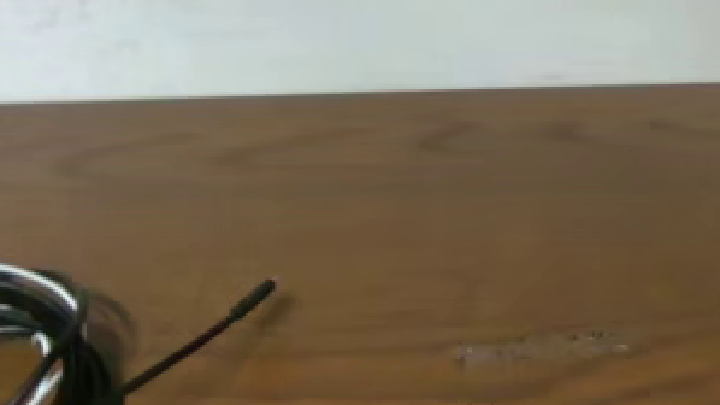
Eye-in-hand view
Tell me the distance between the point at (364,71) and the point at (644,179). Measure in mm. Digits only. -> 239
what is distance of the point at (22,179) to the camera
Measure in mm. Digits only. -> 540
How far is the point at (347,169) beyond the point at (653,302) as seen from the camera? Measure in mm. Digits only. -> 144
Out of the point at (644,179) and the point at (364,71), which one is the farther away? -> point at (364,71)
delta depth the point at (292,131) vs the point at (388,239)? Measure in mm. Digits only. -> 130
